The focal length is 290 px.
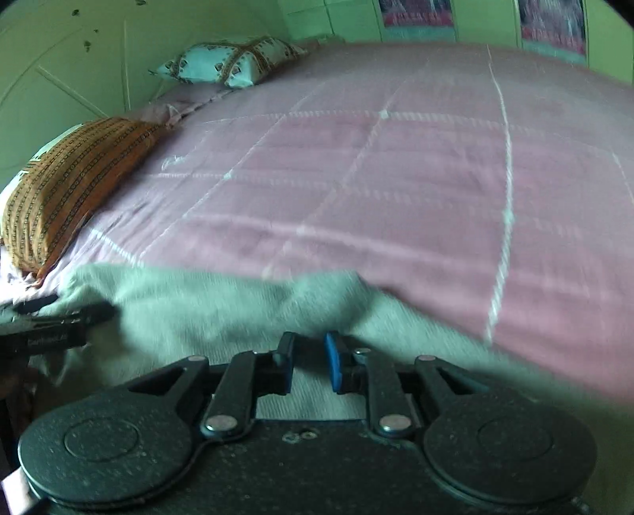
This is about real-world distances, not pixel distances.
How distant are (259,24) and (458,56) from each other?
1.193m

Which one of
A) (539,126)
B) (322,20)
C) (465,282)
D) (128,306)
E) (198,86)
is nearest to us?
(465,282)

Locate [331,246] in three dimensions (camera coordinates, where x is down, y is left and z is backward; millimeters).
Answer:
(-17, -14, -216)

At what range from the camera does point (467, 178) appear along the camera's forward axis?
0.224 meters

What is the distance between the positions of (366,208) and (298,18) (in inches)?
71.59

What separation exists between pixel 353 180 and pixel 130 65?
1.049m

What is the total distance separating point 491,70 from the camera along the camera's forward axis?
0.420 m

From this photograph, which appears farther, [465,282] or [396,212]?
[396,212]

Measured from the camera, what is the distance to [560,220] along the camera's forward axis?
0.169 m

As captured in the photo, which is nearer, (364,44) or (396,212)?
(396,212)

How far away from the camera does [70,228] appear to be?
37.1 cm

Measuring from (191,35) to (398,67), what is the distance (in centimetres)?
96.5

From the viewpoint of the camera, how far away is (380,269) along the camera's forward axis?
191mm

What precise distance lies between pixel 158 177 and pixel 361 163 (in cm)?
33.1

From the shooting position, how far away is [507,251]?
17.0 cm

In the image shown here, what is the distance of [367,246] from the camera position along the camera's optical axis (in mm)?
207

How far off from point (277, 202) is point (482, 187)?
0.185m

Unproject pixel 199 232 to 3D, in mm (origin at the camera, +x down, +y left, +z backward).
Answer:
(-37, 110, -272)

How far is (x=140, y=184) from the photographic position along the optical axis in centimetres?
42.5

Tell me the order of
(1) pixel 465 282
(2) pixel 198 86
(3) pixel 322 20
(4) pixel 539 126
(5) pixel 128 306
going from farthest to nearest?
1. (3) pixel 322 20
2. (2) pixel 198 86
3. (4) pixel 539 126
4. (5) pixel 128 306
5. (1) pixel 465 282

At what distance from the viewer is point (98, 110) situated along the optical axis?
688 millimetres

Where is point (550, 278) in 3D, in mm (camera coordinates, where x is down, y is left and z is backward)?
(5, -156, -146)

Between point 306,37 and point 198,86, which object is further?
point 306,37
